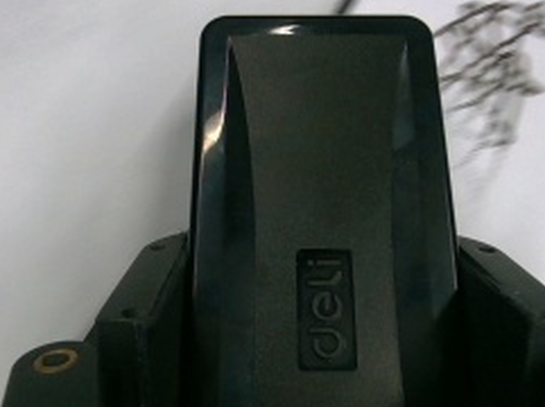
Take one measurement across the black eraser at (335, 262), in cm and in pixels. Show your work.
True size ≈ 4.3 cm
Endpoints: (193, 262), (455, 262)
Size in the image = 455 − 193 = 262 px
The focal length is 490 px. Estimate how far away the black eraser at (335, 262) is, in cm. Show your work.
Depth = focal length × true size / size in the image = 490 × 4.3 / 262 = 8.0 cm
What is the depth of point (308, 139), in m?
0.09
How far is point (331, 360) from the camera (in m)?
0.07
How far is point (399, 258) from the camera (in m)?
0.08
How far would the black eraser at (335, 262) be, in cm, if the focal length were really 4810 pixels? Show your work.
Depth = focal length × true size / size in the image = 4810 × 4.3 / 262 = 78.9 cm
